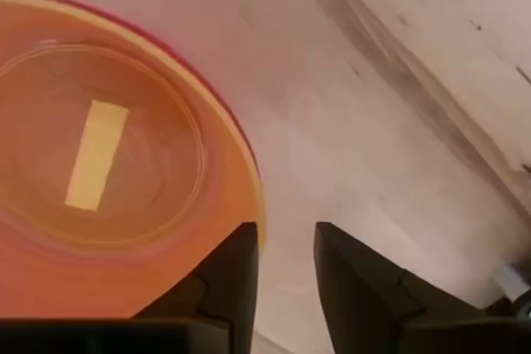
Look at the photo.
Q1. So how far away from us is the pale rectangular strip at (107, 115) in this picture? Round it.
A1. Along the camera's viewing axis, the pale rectangular strip at (107, 115) is 14 centimetres out.

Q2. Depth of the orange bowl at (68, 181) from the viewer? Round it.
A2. The depth of the orange bowl at (68, 181) is 15 centimetres.

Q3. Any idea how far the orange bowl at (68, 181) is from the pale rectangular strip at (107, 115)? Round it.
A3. Measured point to point, the orange bowl at (68, 181) and the pale rectangular strip at (107, 115) are 3 centimetres apart.

